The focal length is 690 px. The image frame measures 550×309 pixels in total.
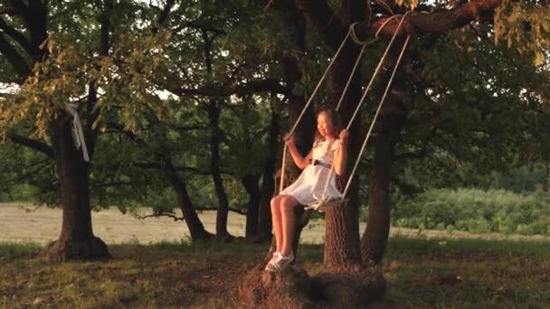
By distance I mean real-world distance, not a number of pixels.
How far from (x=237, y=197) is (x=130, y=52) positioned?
13.5 metres

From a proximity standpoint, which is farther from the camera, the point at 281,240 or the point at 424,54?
the point at 424,54

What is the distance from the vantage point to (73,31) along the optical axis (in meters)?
13.5

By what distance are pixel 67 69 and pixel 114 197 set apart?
1061cm

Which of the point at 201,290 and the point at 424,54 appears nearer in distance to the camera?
the point at 201,290

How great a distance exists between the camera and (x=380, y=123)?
39.5 ft

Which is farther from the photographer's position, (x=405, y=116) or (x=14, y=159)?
(x=14, y=159)

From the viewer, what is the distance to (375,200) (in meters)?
12.2

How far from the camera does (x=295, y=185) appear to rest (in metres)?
7.10

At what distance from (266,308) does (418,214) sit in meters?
34.5

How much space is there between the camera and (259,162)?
615 inches

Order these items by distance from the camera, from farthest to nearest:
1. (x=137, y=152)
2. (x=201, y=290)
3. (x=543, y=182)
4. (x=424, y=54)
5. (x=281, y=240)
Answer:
(x=543, y=182) → (x=137, y=152) → (x=424, y=54) → (x=201, y=290) → (x=281, y=240)

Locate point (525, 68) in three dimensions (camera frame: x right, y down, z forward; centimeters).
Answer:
(436, -151, 1198)

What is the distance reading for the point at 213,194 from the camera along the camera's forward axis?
70.1 feet

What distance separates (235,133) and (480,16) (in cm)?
1030

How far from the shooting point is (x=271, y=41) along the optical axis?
9469mm

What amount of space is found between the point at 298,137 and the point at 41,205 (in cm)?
907

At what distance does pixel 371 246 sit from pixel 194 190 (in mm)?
9029

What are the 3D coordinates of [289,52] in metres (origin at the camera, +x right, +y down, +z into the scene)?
(0.20, -1.49, 10.03)

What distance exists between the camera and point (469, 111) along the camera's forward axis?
11836 millimetres

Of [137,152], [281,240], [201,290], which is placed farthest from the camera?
[137,152]

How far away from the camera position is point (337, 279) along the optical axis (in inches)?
305

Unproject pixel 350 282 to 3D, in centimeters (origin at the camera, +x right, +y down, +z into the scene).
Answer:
(84, 143, 766)
